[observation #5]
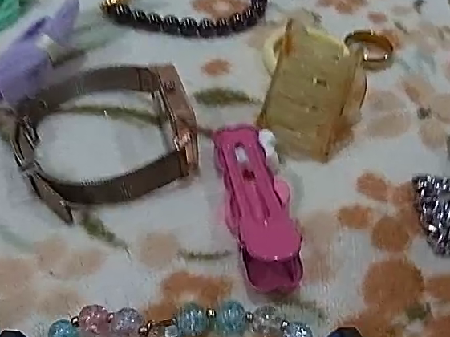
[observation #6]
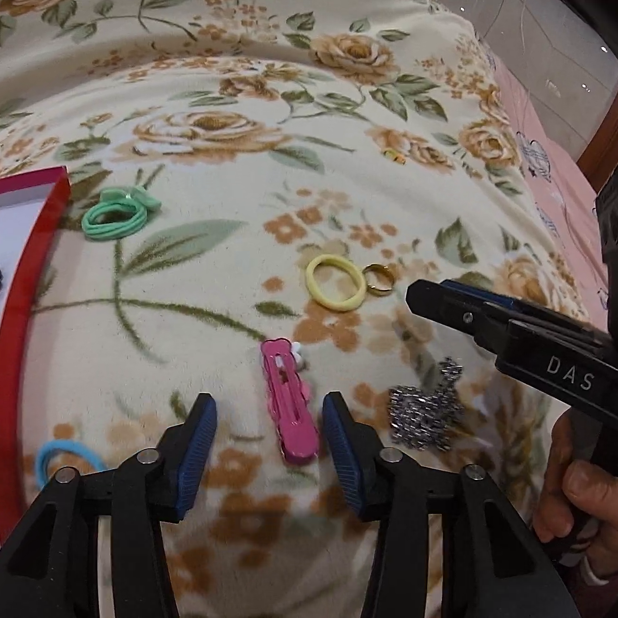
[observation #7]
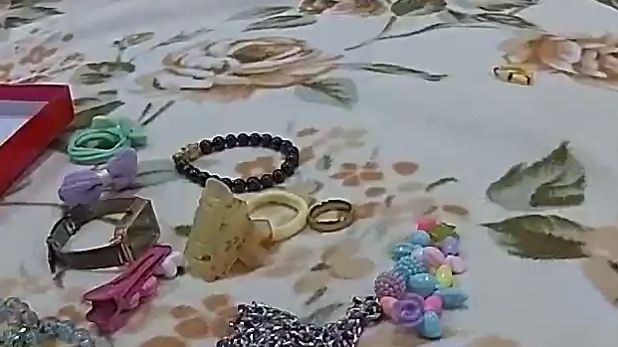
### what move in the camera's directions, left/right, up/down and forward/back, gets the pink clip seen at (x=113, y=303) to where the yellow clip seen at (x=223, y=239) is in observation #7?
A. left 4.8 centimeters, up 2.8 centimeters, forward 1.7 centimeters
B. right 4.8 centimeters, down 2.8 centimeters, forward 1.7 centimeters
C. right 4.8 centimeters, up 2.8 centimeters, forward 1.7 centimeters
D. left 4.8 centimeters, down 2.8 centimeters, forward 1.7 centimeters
C

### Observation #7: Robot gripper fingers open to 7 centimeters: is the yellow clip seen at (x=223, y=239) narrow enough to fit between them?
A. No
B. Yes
B

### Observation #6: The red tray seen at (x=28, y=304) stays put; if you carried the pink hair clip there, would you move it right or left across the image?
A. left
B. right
A

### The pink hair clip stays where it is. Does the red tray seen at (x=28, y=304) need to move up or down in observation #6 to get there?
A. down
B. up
A

